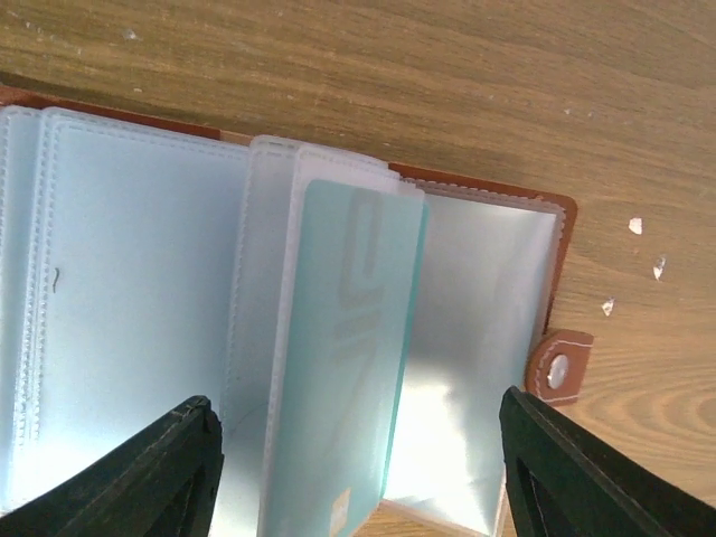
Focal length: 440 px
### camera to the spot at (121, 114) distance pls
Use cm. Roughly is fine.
10 cm

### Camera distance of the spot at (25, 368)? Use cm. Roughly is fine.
10 cm

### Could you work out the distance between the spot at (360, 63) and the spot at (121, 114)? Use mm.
62 mm

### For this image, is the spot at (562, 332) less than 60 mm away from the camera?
no

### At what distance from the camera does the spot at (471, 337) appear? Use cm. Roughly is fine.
12 cm

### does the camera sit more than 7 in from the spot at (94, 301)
no

